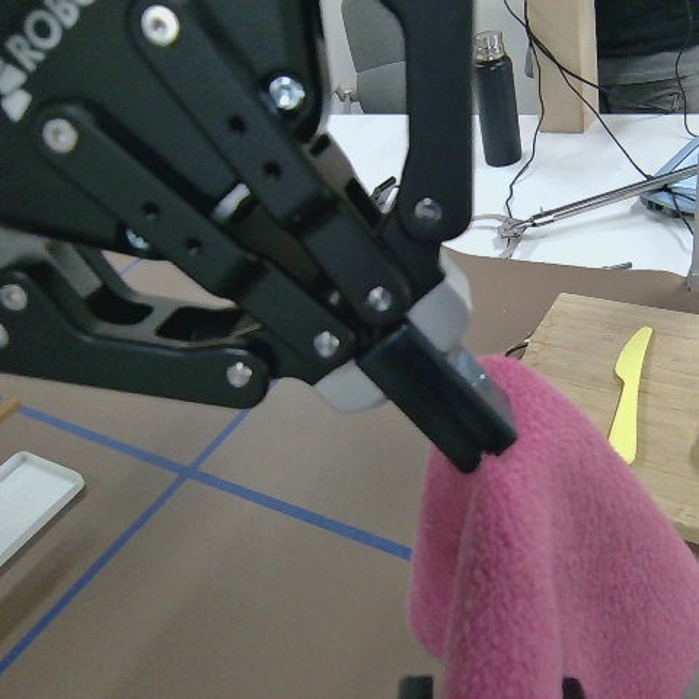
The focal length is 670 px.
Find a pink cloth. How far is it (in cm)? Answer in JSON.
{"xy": [533, 549], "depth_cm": 16.0}
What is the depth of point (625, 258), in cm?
95.6
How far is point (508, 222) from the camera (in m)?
1.068
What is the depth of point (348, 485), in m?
0.576
